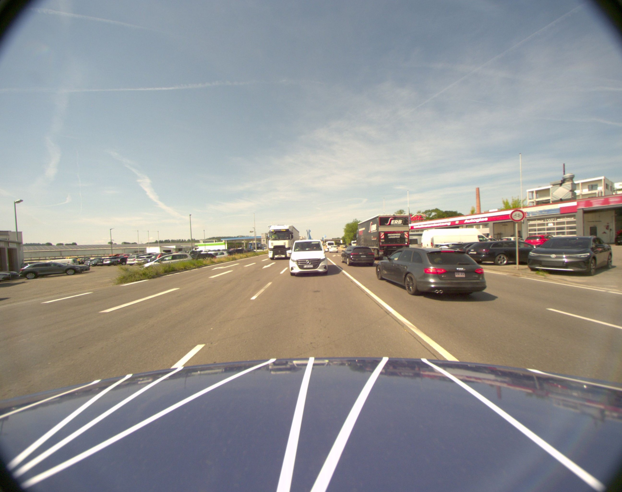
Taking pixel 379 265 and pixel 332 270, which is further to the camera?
pixel 379 265

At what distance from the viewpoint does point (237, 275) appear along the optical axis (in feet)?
43.3

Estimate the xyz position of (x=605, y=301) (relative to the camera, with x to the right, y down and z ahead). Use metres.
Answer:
(8.15, 1.48, 6.08)

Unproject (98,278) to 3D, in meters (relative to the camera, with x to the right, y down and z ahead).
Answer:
(-17.50, 2.48, 17.87)

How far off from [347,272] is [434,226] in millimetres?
35152

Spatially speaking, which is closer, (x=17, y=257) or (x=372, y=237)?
(x=372, y=237)

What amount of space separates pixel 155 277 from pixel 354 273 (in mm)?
11311

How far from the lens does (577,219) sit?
2409 centimetres

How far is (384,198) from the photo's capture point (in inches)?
2083

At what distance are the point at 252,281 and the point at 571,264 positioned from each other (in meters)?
13.6

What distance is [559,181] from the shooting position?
3408 cm

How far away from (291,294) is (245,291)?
6.57 ft

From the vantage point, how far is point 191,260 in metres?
17.8

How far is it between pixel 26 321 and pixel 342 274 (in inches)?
433

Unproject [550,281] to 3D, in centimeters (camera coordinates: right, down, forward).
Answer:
(938, 130, 859)

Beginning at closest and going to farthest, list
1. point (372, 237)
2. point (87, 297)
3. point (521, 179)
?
point (87, 297) < point (372, 237) < point (521, 179)

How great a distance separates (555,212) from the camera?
25623mm

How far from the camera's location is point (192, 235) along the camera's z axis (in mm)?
37995

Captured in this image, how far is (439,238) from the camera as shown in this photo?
20344 millimetres

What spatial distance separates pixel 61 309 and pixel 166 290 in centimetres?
292

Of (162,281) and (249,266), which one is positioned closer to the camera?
(162,281)

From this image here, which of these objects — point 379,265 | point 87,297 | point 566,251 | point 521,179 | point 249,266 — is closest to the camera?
point 87,297

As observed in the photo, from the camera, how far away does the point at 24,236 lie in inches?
1643
